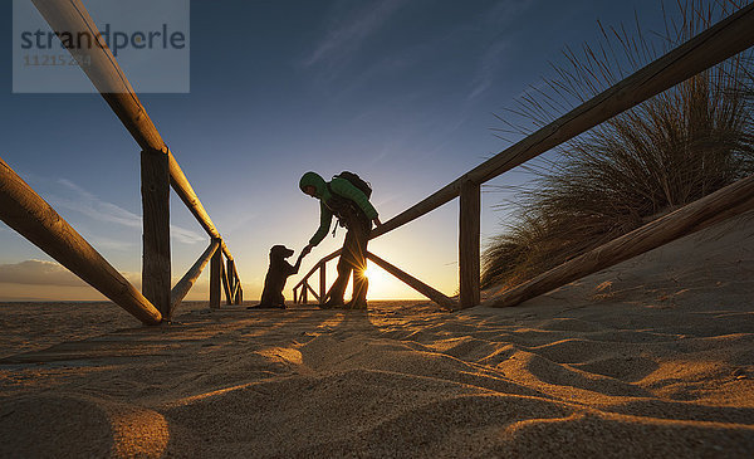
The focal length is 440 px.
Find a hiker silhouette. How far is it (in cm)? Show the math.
Pixel: (357, 234)
Edge pixels: (337, 175), (353, 308)
Size in the image = √((353 − 337)² + (308 − 175)²) = 134 px
Real size ≈ 140.5 cm
Distance = focal length × real size ÷ size in the image = 440 × 140.5 ÷ 134 = 461.3 cm
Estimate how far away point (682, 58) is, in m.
1.851
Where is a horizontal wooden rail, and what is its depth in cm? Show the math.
Pixel: (414, 282)
Edge pixels: (367, 254), (455, 307)
Size in the image = √((455 − 367)² + (307 − 254)²) = 103 px
Real size ≈ 82.1 cm
Distance = focal length × real size ÷ size in the image = 440 × 82.1 ÷ 103 = 350.7 cm
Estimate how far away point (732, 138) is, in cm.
268.0
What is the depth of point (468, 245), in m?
3.054
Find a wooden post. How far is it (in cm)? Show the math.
Pixel: (156, 229)
Edge pixels: (153, 150), (163, 318)
Size in the image = √((163 − 153)² + (318 − 150)²) = 168 px
Real size ≈ 104.9 cm
Distance = focal length × real size ÷ size in the image = 440 × 104.9 ÷ 168 = 274.7 cm
